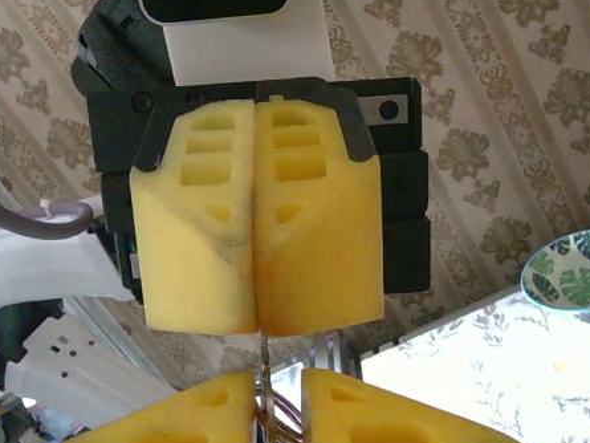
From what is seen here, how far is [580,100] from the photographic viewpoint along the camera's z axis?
24.45 inches

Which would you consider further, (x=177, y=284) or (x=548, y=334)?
(x=548, y=334)

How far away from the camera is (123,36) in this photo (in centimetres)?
20.8

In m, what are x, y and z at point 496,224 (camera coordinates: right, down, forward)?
(0.264, 0.004, 0.690)

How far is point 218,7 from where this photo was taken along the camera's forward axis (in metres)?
0.14

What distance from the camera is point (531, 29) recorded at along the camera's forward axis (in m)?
0.59

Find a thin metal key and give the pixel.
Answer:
(263,348)

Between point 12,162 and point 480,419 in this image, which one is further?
point 12,162

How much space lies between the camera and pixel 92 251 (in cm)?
29.1

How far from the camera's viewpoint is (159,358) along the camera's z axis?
31.11 inches

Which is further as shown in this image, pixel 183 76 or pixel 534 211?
pixel 534 211

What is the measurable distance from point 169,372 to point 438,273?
42.8 cm

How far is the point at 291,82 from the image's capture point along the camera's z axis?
0.14 m

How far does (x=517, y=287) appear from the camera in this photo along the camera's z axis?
0.64 m

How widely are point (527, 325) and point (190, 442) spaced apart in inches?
23.02

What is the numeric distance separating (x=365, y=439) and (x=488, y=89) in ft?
2.03

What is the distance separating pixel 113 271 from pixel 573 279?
1.625ft

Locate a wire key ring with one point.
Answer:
[285, 421]

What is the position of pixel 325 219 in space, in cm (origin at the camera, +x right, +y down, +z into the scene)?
(0.5, 0.0, 8.9)
